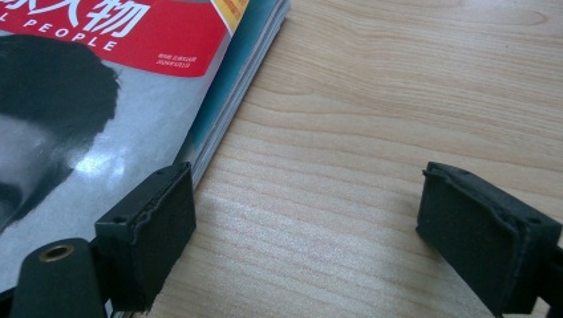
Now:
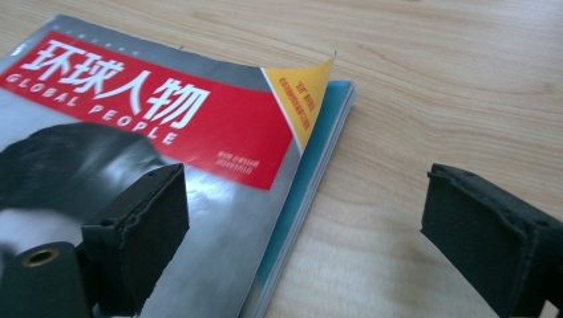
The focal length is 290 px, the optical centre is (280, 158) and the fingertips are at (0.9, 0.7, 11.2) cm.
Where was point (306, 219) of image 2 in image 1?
[241, 108]
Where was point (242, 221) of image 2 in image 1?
[179, 104]
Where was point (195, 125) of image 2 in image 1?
[136, 34]
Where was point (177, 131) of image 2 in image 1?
[117, 40]
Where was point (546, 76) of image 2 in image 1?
out of view
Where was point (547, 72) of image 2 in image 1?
out of view
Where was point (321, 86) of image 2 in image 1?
out of view
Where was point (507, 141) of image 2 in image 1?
[423, 42]
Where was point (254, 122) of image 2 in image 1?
[193, 30]
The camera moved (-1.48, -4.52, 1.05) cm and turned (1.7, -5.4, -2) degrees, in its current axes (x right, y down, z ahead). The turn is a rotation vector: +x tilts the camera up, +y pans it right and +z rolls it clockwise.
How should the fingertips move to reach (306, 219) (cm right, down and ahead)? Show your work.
In image 1: (241, 108)
Lens distortion: small
Corrected for the turn = (241, 108) rotated by (-1.7, 5.4, 2) degrees = (270, 116)
Disparity in y = 116 − 219 = -103 px
Pixels from centre = 116 − 158 = -42 px
Depth = (focal length × move down − pixels from centre × move ahead) ÷ disparity = (290 × (-4.52) − (-42) × 1.05) ÷ (-103) = (-1310.8 − (-44.1)) ÷ (-103) = -1266.7 ÷ (-103) = 12.3 cm
Right of the camera = (x − centre x) × depth ÷ focal length = (306 − 280) × 12.3 ÷ 290 = 1.1 cm
Down from the camera = (y − centre y) × depth ÷ focal length = (219 − 158) × 12.3 ÷ 290 = 2.6 cm
From the fingertips = (right, down, depth) − fingertips = (1.1, 2.6, 12.3) − (0.9, 0.7, 11.2) = (0.2, 1.9, 1.1) cm
If I closed now, would that point be between the fingertips? no
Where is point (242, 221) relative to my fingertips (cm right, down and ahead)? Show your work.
In image 1: (179, 104)
Lens distortion: small
Corrected for the turn = (179, 104) rotated by (-1.7, 5.4, 2) degrees = (211, 111)
Disparity in y = 111 − 221 = -110 px
Pixels from centre = 111 − 158 = -47 px
Depth = (focal length × move down − pixels from centre × move ahead) ÷ disparity = (290 × (-4.52) − (-47) × 1.05) ÷ (-110) = (-1310.8 − (-49.35)) ÷ (-110) = -1261.45 ÷ (-110) = 11.5 cm
Right of the camera = (x − centre x) × depth ÷ focal length = (242 − 280) × 11.5 ÷ 290 = -1.5 cm
Down from the camera = (y − centre y) × depth ÷ focal length = (221 − 158) × 11.5 ÷ 290 = 2.5 cm
From the fingertips = (right, down, depth) − fingertips = (-1.5, 2.5, 11.5) − (0.9, 0.7, 11.2) = (-2.4, 1.8, 0.3) cm
If I closed now, would that point be between the fingertips? no
